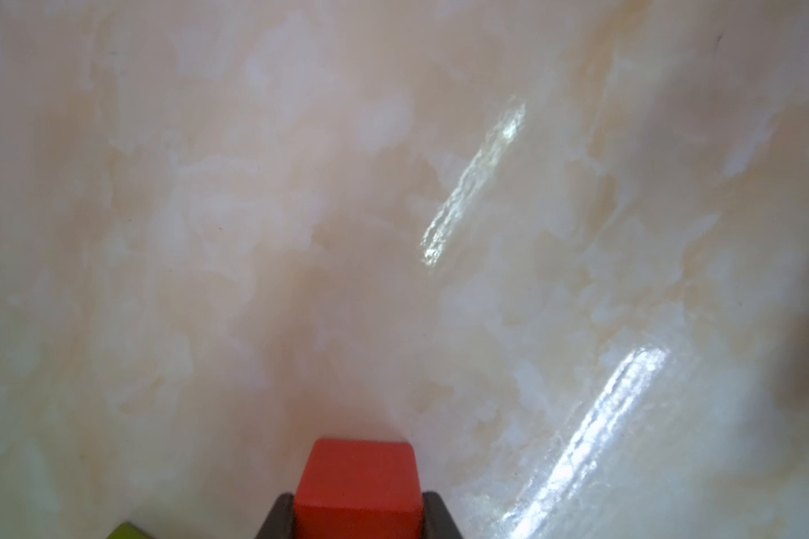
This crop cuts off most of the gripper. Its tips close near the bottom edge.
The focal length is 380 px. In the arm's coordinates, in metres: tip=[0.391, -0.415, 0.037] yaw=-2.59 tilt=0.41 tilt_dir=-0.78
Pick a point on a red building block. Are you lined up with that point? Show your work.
Red building block: pixel (357, 527)
Where the gripper would land: (358, 510)
Offset right in the picture ≈ 0.002 m
Offset up in the picture ≈ 0.005 m, after correcting for the viewing angle (in raw pixels, the point is below the landing spot)
Picture right, in the arm's axes = (cos(yaw), sin(yaw)) = (cos(-2.59), sin(-2.59)) = (-0.852, -0.524)
Picture up, in the arm's axes = (-sin(yaw), cos(yaw)) = (0.524, -0.852)
Move = offset right × picture right + offset up × picture up = 0.002 × (-0.852, -0.524) + 0.005 × (0.524, -0.852) = (0.001, -0.005) m
New position = tip + move = (0.391, -0.415) + (0.001, -0.005) = (0.392, -0.420) m
Distance to move = √(0.001² + (-0.005)²) = 0.005 m
Lined up (within 0.02 m)? 0.005 < 0.02, so yes
